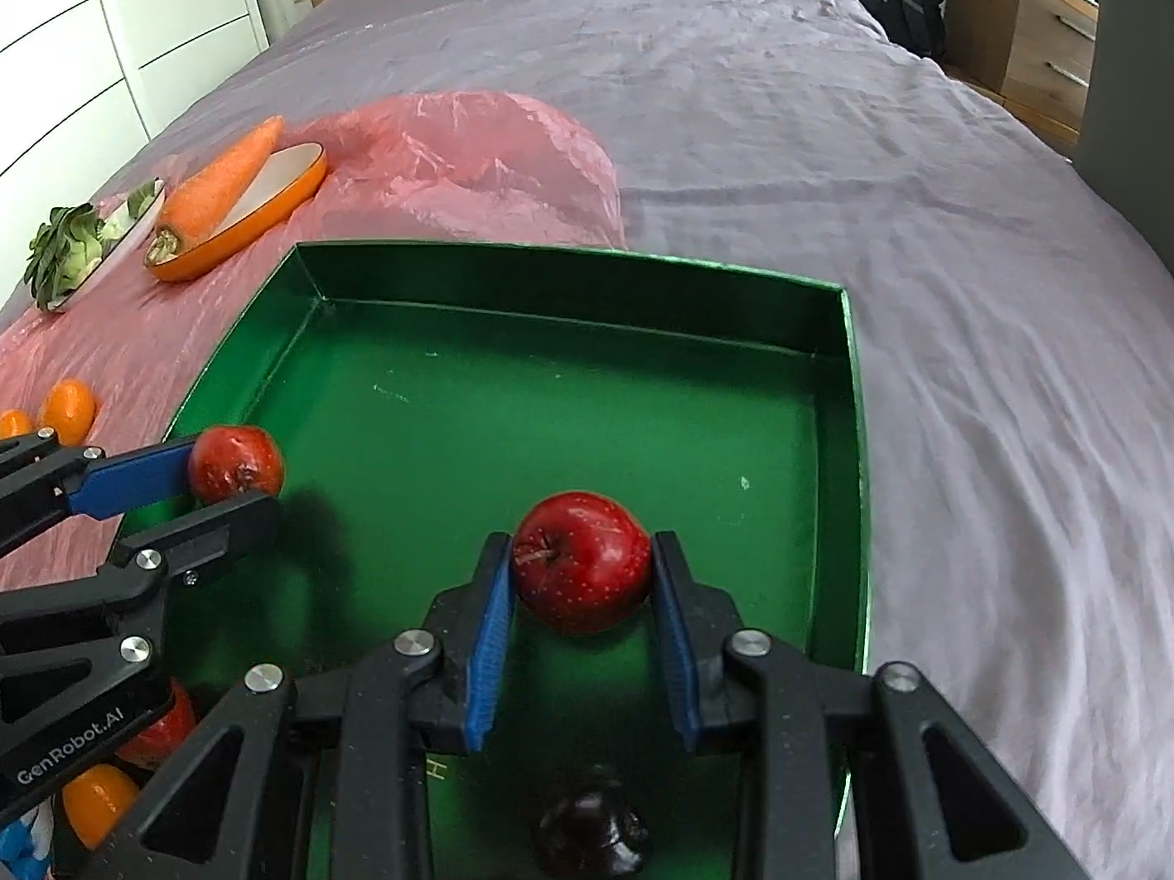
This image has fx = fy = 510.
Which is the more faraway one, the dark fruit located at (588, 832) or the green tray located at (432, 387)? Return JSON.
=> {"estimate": "green tray"}
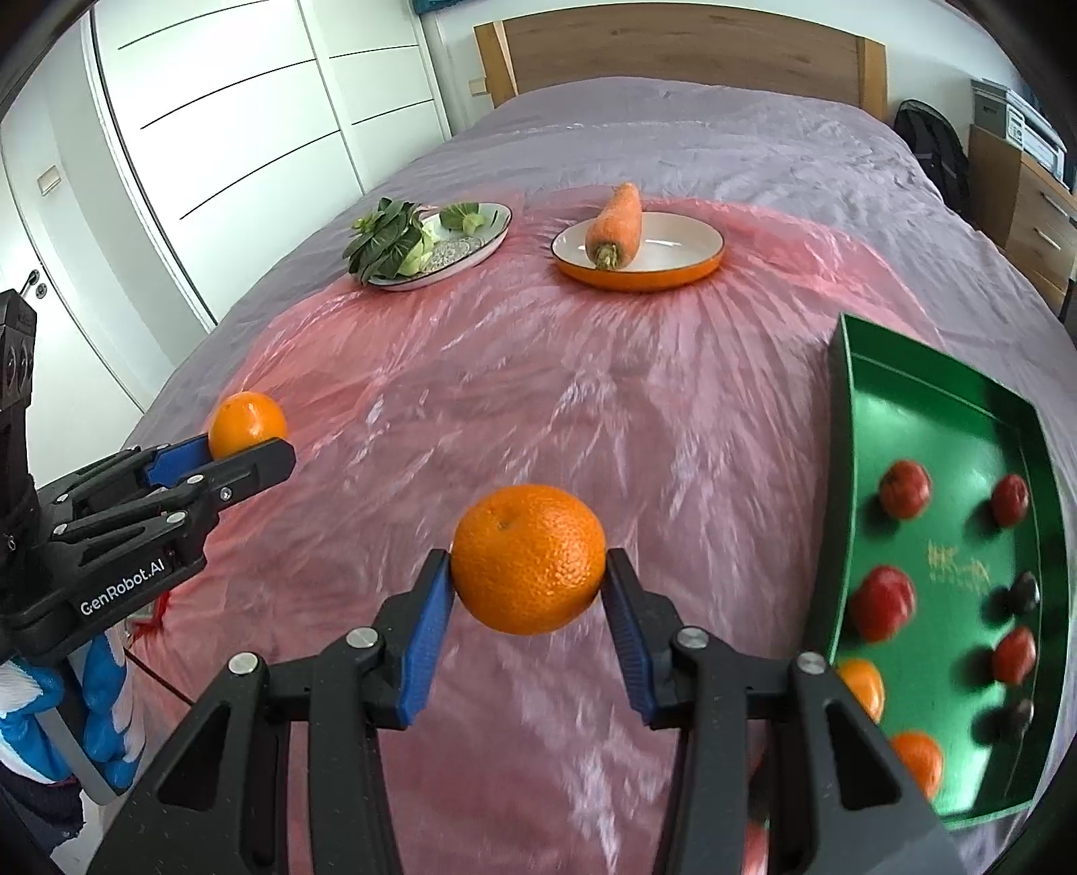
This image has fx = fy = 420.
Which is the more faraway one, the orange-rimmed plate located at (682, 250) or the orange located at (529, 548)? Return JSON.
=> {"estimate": "orange-rimmed plate"}
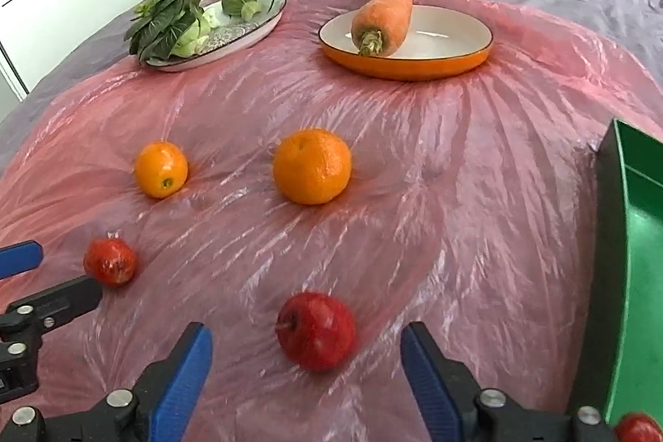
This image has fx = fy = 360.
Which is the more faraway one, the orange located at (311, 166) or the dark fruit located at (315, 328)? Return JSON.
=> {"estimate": "orange"}
